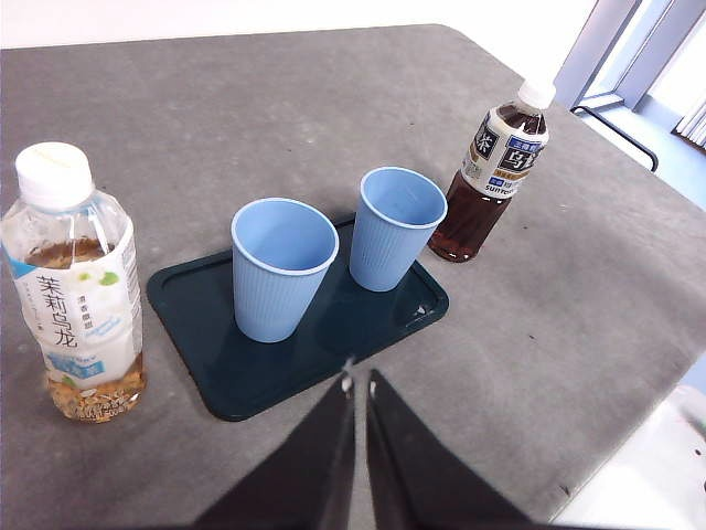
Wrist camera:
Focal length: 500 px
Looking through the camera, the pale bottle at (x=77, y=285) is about 25.7 cm away.
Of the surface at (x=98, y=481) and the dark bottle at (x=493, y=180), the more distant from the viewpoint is the dark bottle at (x=493, y=180).
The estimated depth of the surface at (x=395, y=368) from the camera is 46.6 cm.
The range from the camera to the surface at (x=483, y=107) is 87.9 cm.
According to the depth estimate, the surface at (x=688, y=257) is 73.3 cm from the camera.
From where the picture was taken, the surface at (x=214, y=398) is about 39.4 cm away.
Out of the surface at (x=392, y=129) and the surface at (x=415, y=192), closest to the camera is the surface at (x=415, y=192).
